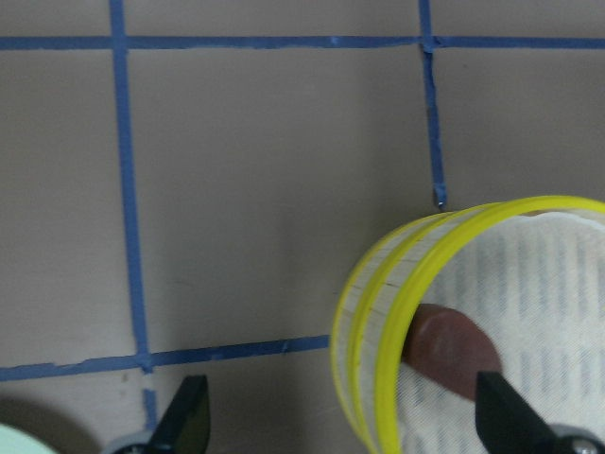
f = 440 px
Operator: quick check: the spot at pixel (538,182) or the spot at pixel (178,428) closer to cam?
Robot: spot at pixel (178,428)
Operator: What's the z-distance of the spot at pixel (188,152) from the camera? Report lengths in millimetres. Digits only.
Robot: 339
Operator: What's the camera depth reading for the spot at pixel (94,296)? Report lengths in millimetres. Digits only.
Robot: 331
